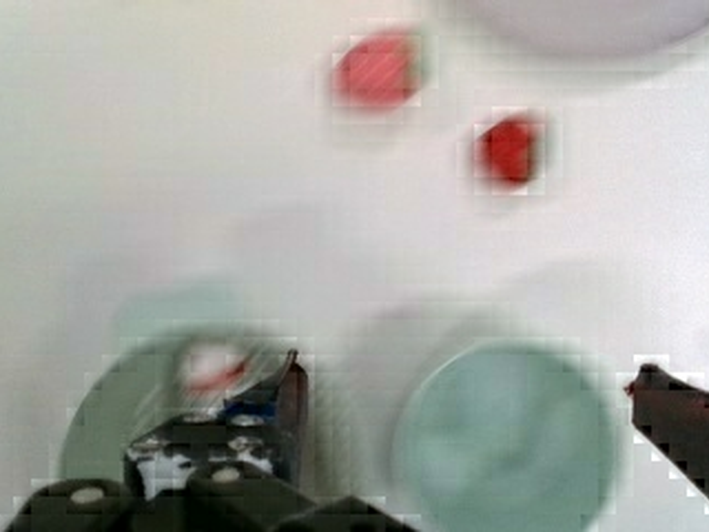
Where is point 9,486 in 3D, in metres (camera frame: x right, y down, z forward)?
(-0.207, 0.133, 0.408)

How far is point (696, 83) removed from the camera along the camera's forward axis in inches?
17.13

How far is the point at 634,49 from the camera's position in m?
0.43

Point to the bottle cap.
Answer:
(216,371)

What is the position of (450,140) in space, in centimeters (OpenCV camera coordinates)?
(5.9, -7.7, 42.4)

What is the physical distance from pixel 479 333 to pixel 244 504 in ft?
1.14

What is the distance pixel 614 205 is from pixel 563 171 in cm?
3.8

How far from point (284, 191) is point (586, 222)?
0.19 metres

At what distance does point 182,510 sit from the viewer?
0.330 feet

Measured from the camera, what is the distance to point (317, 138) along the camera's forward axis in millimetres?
418

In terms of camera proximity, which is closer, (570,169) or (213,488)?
(213,488)

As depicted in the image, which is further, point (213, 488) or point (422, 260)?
point (422, 260)

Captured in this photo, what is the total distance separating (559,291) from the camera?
16.95 inches

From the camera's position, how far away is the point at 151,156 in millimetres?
410

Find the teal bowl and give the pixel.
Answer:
[504, 435]

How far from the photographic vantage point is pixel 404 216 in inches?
16.66

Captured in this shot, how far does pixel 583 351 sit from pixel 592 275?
47mm

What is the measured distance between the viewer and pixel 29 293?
0.41 meters
